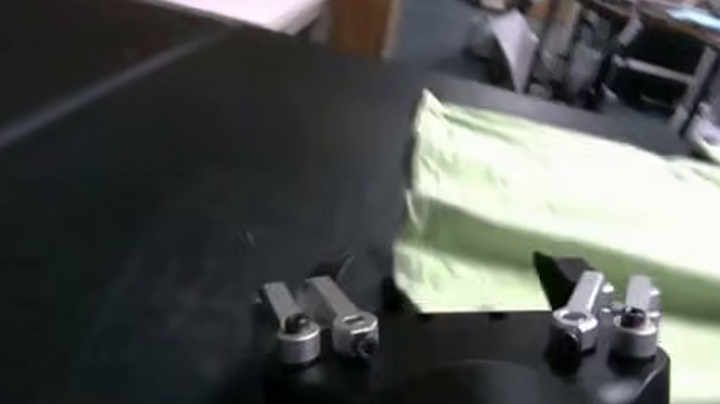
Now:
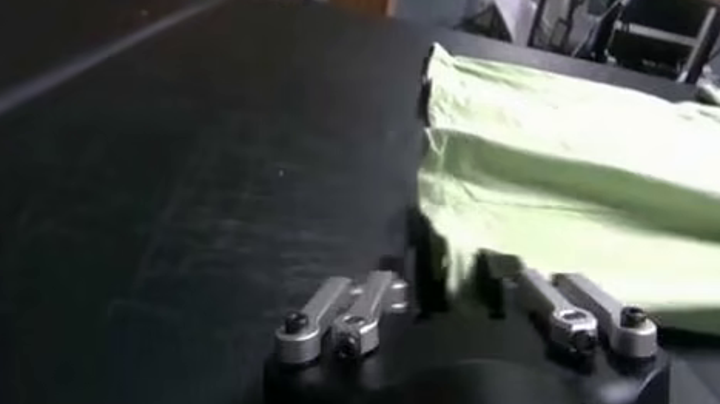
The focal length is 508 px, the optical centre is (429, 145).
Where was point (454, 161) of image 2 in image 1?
[434, 230]
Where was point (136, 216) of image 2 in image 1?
[89, 290]
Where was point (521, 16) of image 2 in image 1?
[522, 47]
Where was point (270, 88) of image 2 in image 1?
[251, 139]
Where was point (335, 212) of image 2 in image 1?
[303, 284]
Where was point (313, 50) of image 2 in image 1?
[301, 95]
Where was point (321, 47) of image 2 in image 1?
[309, 92]
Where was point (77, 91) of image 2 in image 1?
[49, 141]
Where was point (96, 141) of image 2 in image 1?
[59, 199]
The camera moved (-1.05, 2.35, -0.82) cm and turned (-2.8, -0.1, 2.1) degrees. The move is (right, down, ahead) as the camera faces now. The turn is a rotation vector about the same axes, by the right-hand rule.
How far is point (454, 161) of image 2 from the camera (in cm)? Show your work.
Match in image 1: (434, 230)
Lens distortion: small
Without the rotation = (434, 230) rotated by (2.8, 0.1, -2.1) degrees = (437, 204)
Disparity in y = 204 − 161 = 43 px
Pixels from centre = 204 − 145 = 59 px
Depth = (focal length × move down − pixels from centre × move ahead) ÷ disparity = (508 × 2.35 − 59 × (-0.82)) ÷ 43 = (1193.8 − (-48.38)) ÷ 43 = 1242.18 ÷ 43 = 28.9 cm
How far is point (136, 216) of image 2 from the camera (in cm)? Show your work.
Match in image 1: (89, 290)
Lens distortion: small
Without the rotation = (89, 290) rotated by (2.8, 0.1, -2.1) degrees = (100, 275)
Disparity in y = 275 − 216 = 59 px
Pixels from centre = 275 − 145 = 130 px
Depth = (focal length × move down − pixels from centre × move ahead) ÷ disparity = (508 × 2.35 − 130 × (-0.82)) ÷ 59 = (1193.8 − (-106.6)) ÷ 59 = 1300.4 ÷ 59 = 22.0 cm
